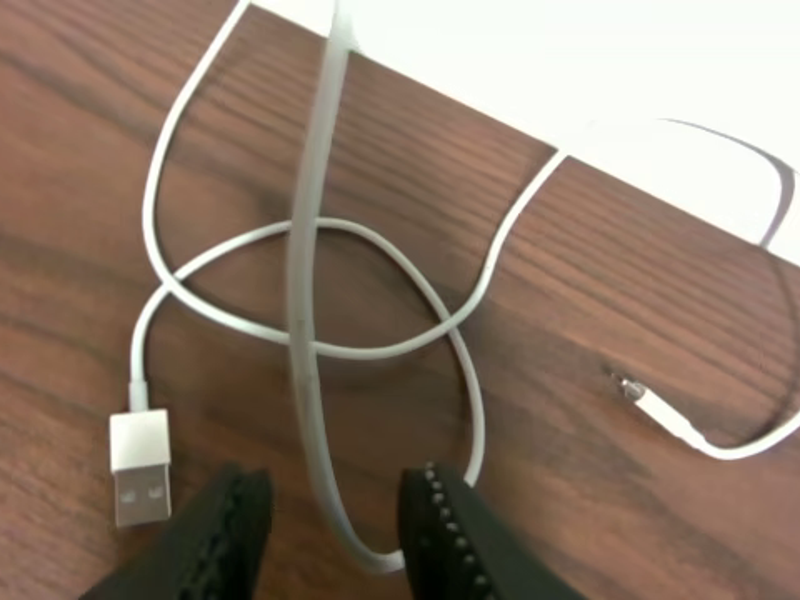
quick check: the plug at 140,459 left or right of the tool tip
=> My answer: left.
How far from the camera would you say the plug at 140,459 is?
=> I'd estimate 13.4 centimeters.
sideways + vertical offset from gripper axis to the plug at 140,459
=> The gripper should go 4.8 centimeters to the left and 2.2 centimeters down.
